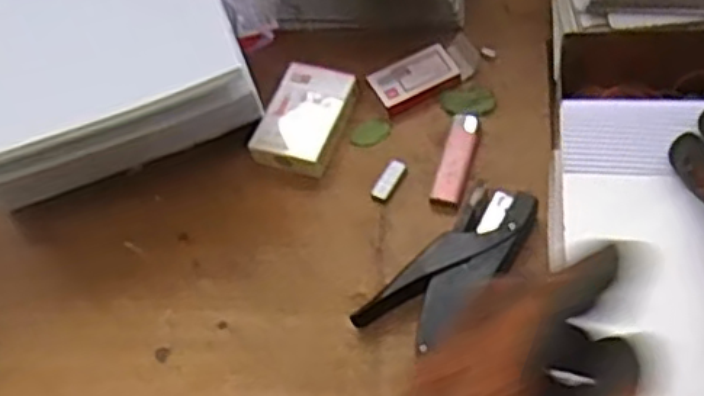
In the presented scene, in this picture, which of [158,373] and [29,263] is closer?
[158,373]

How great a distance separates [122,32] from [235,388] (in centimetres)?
27.6

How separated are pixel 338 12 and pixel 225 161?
16.2 centimetres

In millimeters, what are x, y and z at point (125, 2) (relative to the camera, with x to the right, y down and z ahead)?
(-163, -143, 653)

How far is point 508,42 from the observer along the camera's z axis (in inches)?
27.03

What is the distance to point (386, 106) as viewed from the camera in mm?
659

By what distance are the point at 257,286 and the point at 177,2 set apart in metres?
0.222

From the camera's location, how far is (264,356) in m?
0.573

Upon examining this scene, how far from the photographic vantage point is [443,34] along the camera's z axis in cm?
70.0

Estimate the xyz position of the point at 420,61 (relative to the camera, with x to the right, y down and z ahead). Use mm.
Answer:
(58, -110, 672)

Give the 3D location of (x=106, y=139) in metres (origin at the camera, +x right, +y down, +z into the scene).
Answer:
(-0.166, -0.038, 0.601)

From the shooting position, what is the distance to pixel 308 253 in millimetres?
613

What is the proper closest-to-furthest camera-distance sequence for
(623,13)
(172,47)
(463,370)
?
1. (463,370)
2. (623,13)
3. (172,47)

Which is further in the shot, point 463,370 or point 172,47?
point 172,47

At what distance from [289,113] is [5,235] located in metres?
0.237

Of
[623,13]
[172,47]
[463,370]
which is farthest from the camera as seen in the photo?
[172,47]

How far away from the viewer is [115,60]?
2.071ft

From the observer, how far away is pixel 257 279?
609 mm

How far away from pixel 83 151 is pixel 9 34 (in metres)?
0.108

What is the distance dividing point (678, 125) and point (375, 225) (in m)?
0.271

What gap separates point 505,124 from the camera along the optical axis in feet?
2.092

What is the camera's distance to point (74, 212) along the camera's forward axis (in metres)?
0.672
